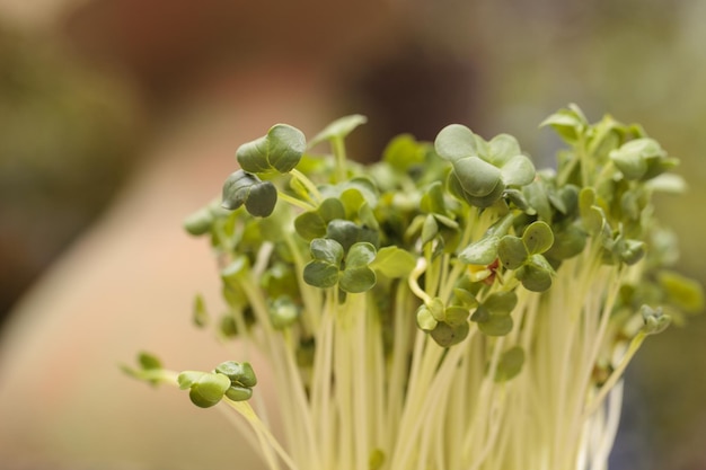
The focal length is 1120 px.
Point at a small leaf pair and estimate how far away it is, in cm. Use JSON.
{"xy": [483, 165], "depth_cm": 19.4}
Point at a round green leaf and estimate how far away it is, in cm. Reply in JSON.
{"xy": [273, 150], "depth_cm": 19.6}
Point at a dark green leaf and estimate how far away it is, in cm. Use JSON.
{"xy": [249, 194], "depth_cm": 19.6}
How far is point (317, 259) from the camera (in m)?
0.20
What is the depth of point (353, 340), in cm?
22.7
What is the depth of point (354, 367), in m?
0.23
